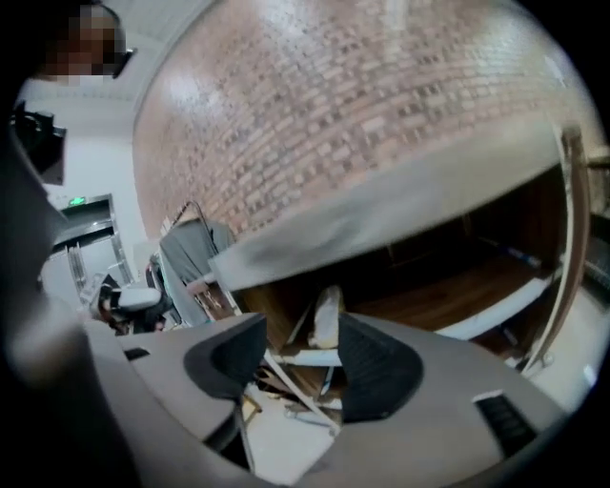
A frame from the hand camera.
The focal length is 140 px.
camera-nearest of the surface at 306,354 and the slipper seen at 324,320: the surface at 306,354
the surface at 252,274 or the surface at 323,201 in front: the surface at 323,201
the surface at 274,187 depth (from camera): 73.9 cm
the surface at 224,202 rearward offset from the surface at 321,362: 62.1 cm
